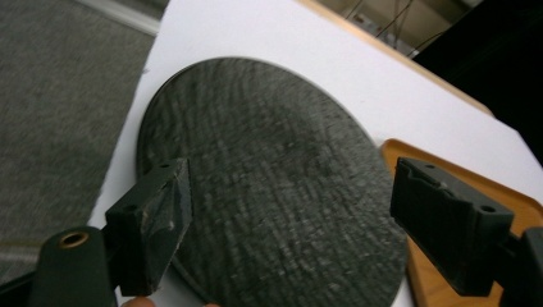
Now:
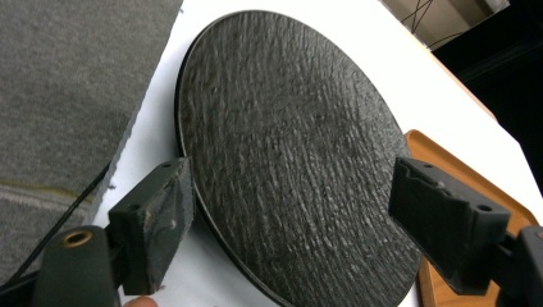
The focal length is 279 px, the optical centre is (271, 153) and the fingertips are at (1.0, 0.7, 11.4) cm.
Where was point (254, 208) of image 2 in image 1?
[222, 243]
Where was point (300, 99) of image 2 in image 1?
[265, 131]
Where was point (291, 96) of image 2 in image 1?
[256, 130]
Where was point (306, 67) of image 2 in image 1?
[269, 100]
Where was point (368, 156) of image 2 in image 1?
[342, 173]
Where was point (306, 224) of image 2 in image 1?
[279, 250]
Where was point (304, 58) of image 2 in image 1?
[265, 92]
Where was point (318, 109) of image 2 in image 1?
[285, 137]
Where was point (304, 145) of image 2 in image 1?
[273, 174]
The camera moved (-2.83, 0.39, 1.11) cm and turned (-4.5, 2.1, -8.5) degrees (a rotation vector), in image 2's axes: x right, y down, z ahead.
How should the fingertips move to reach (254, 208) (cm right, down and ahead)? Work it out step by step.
Match in image 1: (222, 243)
Lens distortion: small
Corrected for the turn = (222, 243) rotated by (4.5, -2.1, 8.5) degrees = (202, 211)
Disparity in x = 202 − 254 = -52 px
Pixels from centre = 202 − 271 = -69 px
Depth = (focal length × move right − pixels from centre × move ahead) / disparity = (279 × (-2.83) − (-69) × 1.11) / (-52) = (-789.57 − (-76.59)) / (-52) = -712.98 / (-52) = 13.7 cm
Right of the camera = (x − centre x) × depth / focal length = (254 − 271) × 13.7 / 279 = -0.8 cm
Down from the camera = (y − centre y) × depth / focal length = (208 − 153) × 13.7 / 279 = 2.7 cm
Offset = (right, down, depth) − fingertips = (-0.8, 2.7, 13.7) − (1.0, 0.7, 11.4) = (-1.8, 2.0, 2.3) cm
Between the fingers? no
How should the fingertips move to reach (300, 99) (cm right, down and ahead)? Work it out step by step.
Match in image 1: (265, 131)
Lens distortion: small
Corrected for the turn = (265, 131) rotated by (4.5, -2.1, 8.5) degrees = (260, 107)
Disparity in x = 260 − 300 = -40 px
Pixels from centre = 260 − 271 = -11 px
Depth = (focal length × move right − pixels from centre × move ahead) / disparity = (279 × (-2.83) − (-11) × 1.11) / (-40) = (-789.57 − (-12.21)) / (-40) = -777.36 / (-40) = 19.4 cm
Right of the camera = (x − centre x) × depth / focal length = (300 − 271) × 19.4 / 279 = 2.0 cm
Down from the camera = (y − centre y) × depth / focal length = (99 − 153) × 19.4 / 279 = -3.8 cm
Offset = (right, down, depth) − fingertips = (2.0, -3.8, 19.4) − (1.0, 0.7, 11.4) = (1.0, -4.5, 8.0) cm
Between the fingers? no
